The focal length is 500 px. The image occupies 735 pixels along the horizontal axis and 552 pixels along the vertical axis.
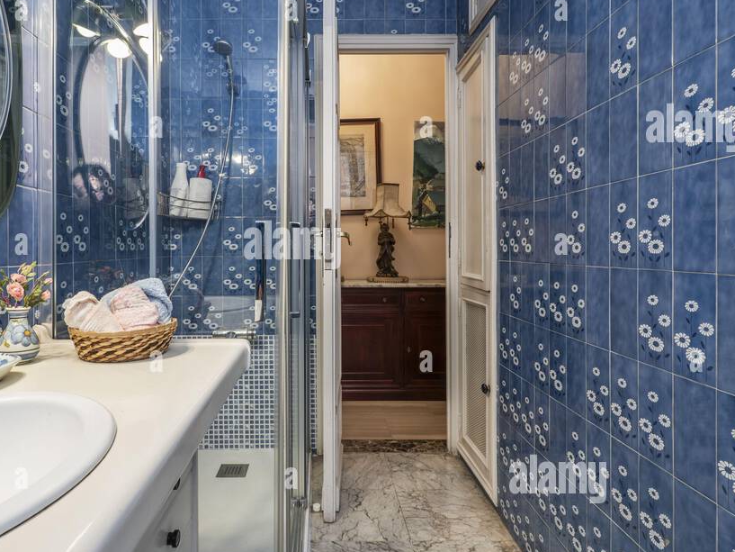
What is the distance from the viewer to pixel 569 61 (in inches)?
60.8

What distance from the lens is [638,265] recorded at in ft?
3.99

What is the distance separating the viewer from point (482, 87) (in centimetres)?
236

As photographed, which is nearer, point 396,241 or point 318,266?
point 318,266

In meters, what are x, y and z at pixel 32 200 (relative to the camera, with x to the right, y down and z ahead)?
(-0.87, -0.20, 1.17)

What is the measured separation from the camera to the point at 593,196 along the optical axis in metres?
1.41

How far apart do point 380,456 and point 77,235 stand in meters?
2.01

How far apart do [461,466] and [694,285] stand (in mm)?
1904

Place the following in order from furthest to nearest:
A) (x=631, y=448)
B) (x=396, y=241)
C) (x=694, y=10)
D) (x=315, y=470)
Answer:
(x=396, y=241) → (x=315, y=470) → (x=631, y=448) → (x=694, y=10)

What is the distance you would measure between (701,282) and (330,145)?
1311 mm

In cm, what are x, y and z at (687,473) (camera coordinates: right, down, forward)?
(61, 39, 107)

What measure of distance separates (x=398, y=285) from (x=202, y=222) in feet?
7.22

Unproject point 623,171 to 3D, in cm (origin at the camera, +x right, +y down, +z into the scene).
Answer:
(59, -24, 128)

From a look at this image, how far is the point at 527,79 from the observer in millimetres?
1873

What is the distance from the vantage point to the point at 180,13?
1397mm

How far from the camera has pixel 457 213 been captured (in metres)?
2.77

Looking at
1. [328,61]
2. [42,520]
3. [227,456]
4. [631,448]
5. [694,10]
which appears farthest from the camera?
[328,61]

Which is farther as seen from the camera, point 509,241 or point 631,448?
point 509,241

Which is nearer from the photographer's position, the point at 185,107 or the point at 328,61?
the point at 185,107

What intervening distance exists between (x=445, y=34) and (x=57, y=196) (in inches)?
86.8

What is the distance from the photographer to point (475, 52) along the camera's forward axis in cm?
246

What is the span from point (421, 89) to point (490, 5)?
173cm

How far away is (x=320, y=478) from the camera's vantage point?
2420 mm
